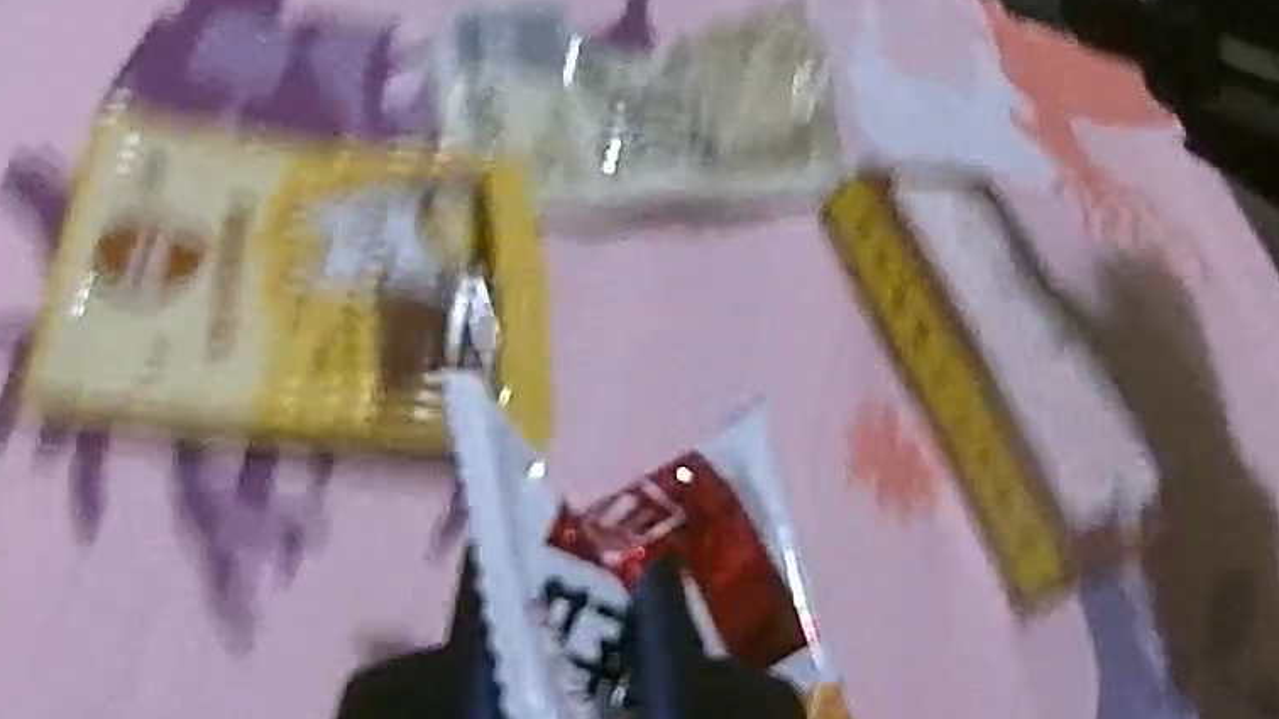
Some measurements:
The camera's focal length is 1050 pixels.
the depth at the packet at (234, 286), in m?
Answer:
About 0.189m.
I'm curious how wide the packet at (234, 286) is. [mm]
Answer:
About 96mm.
